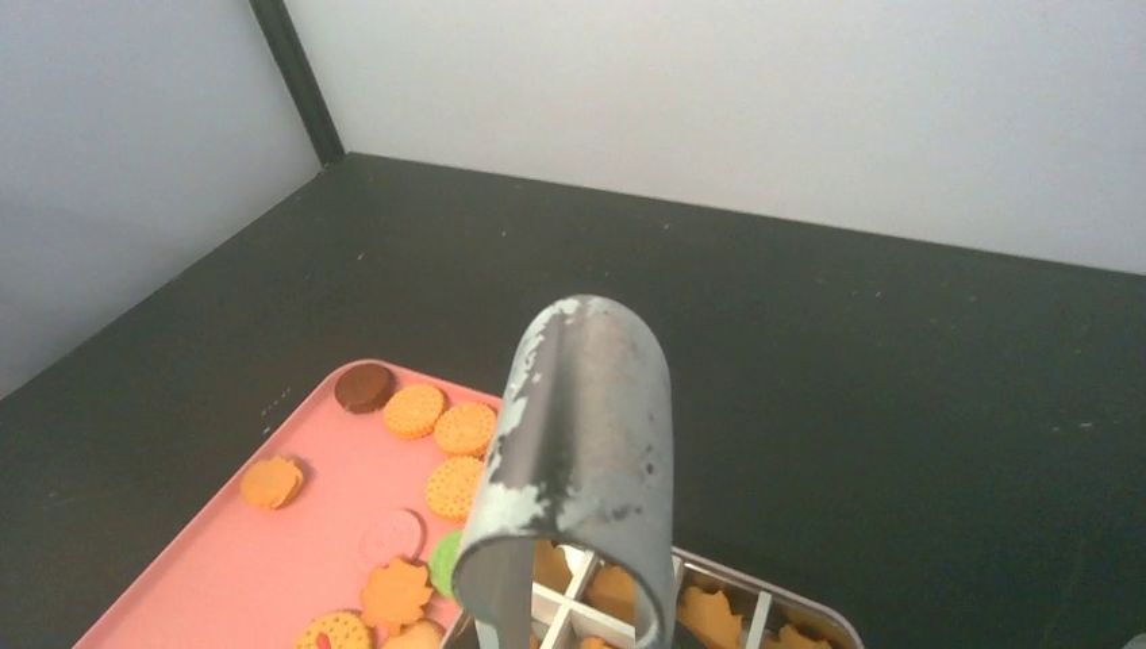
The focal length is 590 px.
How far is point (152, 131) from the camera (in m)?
0.645
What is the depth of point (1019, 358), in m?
0.426
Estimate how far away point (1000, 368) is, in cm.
42.2
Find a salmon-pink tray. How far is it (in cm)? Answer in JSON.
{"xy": [260, 568], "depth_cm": 37.8}
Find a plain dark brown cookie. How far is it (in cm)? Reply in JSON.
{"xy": [364, 388], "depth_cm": 46.2}
